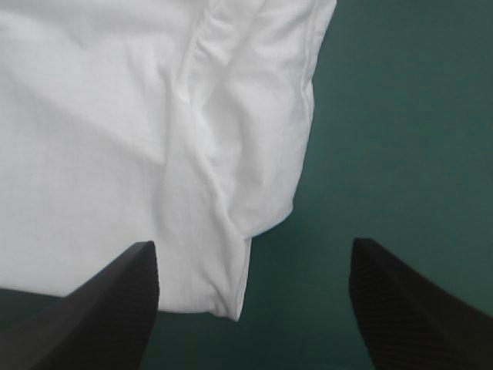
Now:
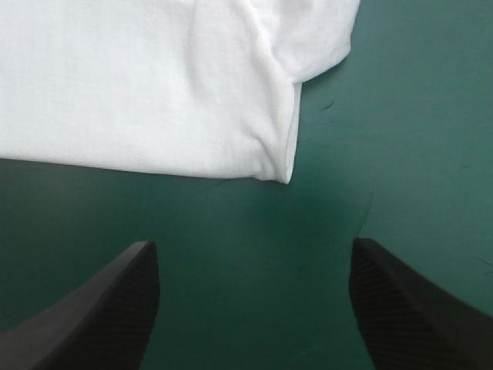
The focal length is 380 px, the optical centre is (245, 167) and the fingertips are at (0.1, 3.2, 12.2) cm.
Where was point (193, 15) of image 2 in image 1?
[163, 173]
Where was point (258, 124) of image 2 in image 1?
[214, 271]
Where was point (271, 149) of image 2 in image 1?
[224, 295]
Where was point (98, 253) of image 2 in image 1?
out of view
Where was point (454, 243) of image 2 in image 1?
out of view
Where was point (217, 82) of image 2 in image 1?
[180, 227]
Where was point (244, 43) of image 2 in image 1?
[205, 201]
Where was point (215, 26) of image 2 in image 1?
[181, 184]
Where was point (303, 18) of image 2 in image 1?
[254, 192]
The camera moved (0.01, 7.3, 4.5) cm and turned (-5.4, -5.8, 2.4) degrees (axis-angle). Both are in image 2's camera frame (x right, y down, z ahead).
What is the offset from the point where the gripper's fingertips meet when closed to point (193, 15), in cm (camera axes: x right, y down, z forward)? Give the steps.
In image 1: (163, 173)
Lens distortion: small
Corrected for the turn = (163, 173) rotated by (5.4, 5.8, -2.4) degrees = (202, 140)
Disparity in y = 140 - 15 = 125 px
Pixels from centre = 140 - 167 = -27 px
Depth = (focal length * move down - pixels from centre * move ahead) / disparity = (380 * 7.3 - (-27) * 4.5) / 125 = (2774 - (-121.5)) / 125 = 2895.5 / 125 = 23.2 cm
Right of the camera: about -3.1 cm
Down from the camera: about -9.1 cm
Offset = (right, down, depth) - fingertips = (-3.1, -9.1, 23.2) - (0.1, 3.2, 12.2) = (-3.2, -12.3, 11.0) cm
If I closed now, would that point be between the fingertips? no
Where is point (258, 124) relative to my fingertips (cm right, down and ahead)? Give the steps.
In image 1: (214, 271)
Lens distortion: small
Corrected for the turn = (214, 271) rotated by (5.4, 5.8, -2.4) degrees = (256, 234)
Disparity in y = 234 - 124 = 110 px
Pixels from centre = 234 - 167 = 67 px
Depth = (focal length * move down - pixels from centre * move ahead) / disparity = (380 * 7.3 - 67 * 4.5) / 110 = (2774 - 301.5) / 110 = 2472.5 / 110 = 22.5 cm
Right of the camera = (x - centre x) * depth / focal length = (258 - 245) * 22.5 / 380 = 0.8 cm
Down from the camera = (y - centre y) * depth / focal length = (124 - 167) * 22.5 / 380 = -2.5 cm
Offset = (right, down, depth) - fingertips = (0.8, -2.5, 22.5) - (0.1, 3.2, 12.2) = (0.7, -5.7, 10.3) cm
If I closed now, would that point be between the fingertips? no
